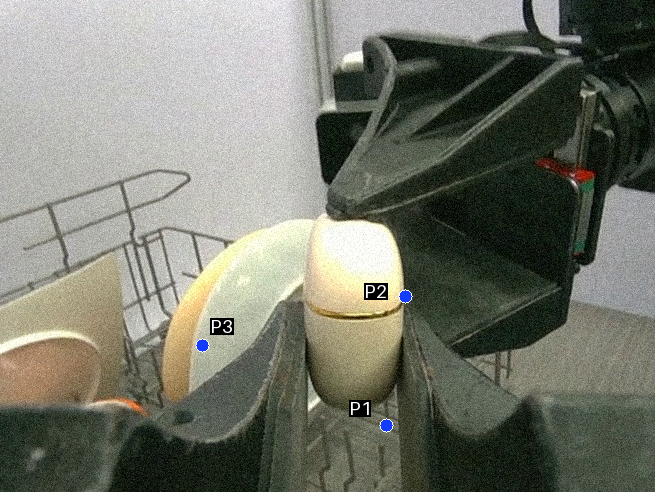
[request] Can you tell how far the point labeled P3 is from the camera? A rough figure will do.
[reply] 38 centimetres, roughly.
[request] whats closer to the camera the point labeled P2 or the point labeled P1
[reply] The point labeled P2, it seems.
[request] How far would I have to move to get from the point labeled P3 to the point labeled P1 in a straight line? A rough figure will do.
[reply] Estimated: 26 centimetres.
